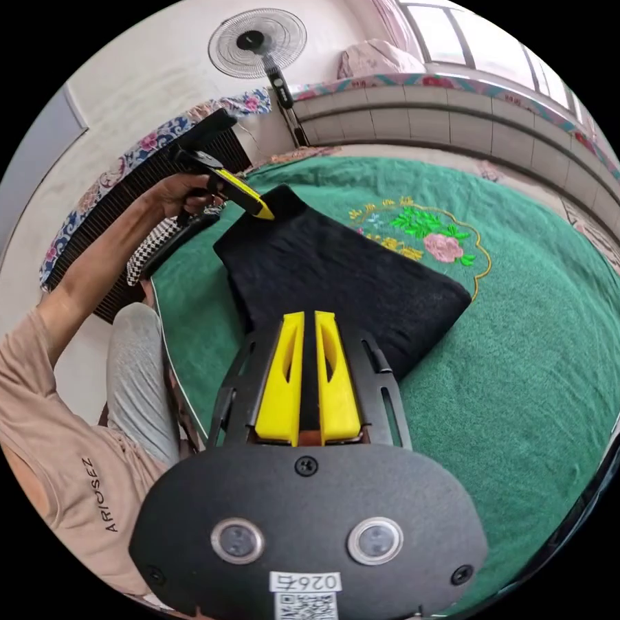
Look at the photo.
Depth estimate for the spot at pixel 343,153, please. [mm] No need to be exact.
831 mm.
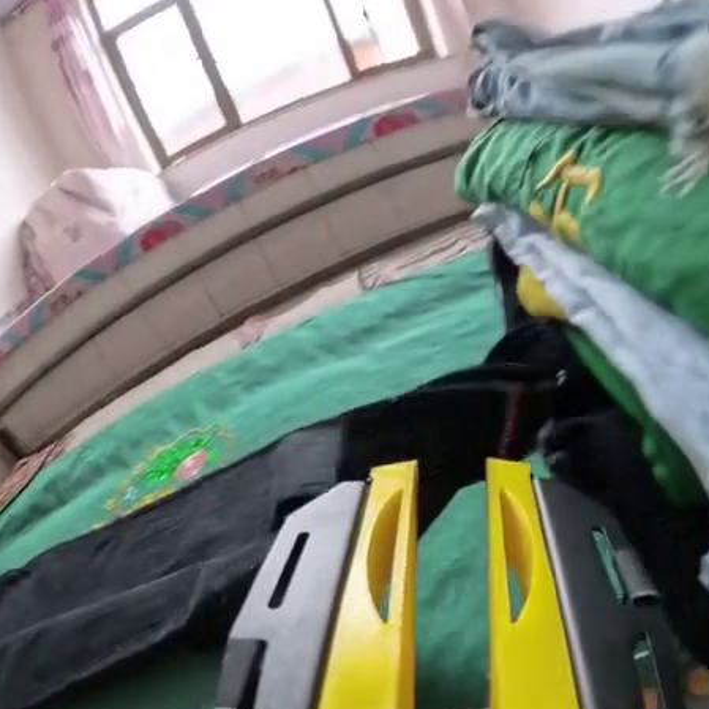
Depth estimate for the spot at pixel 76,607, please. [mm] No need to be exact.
647 mm.
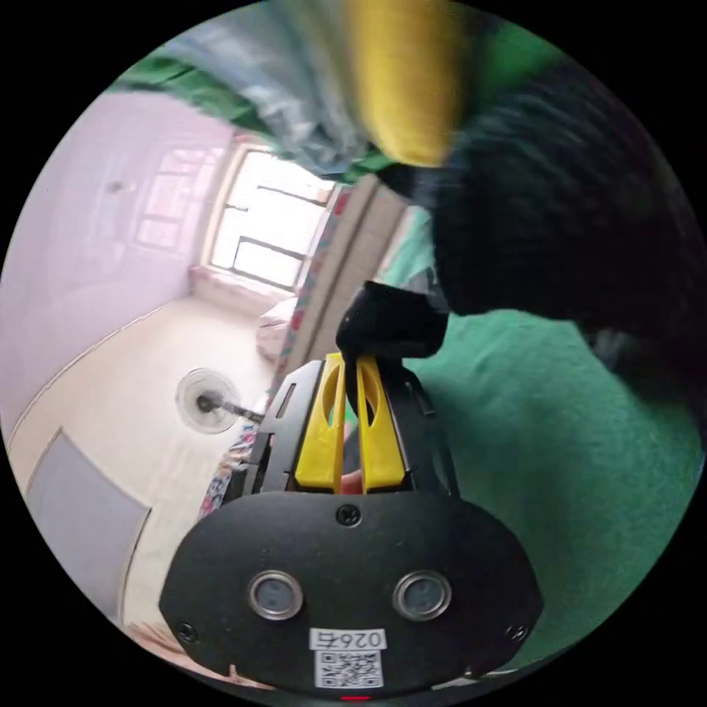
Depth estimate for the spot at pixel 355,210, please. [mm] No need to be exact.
1486 mm.
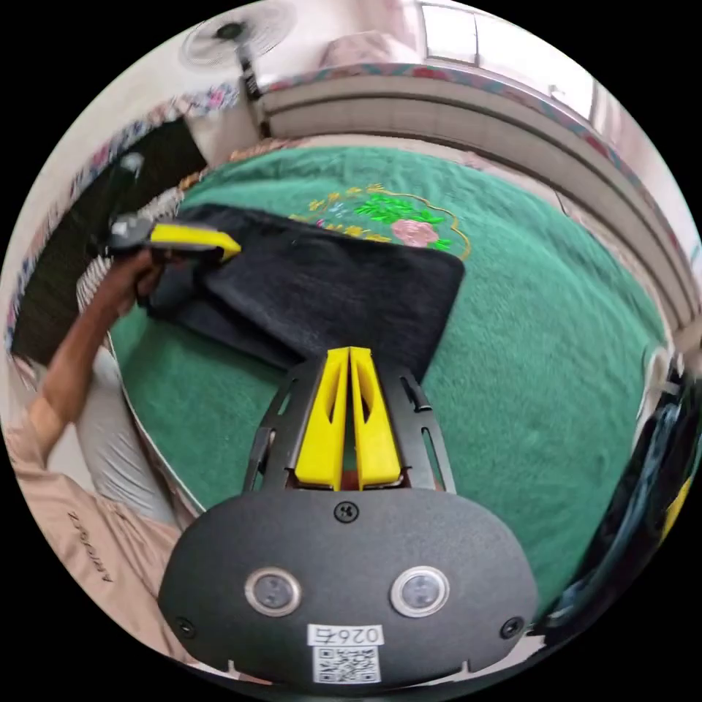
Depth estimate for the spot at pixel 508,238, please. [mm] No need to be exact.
307 mm.
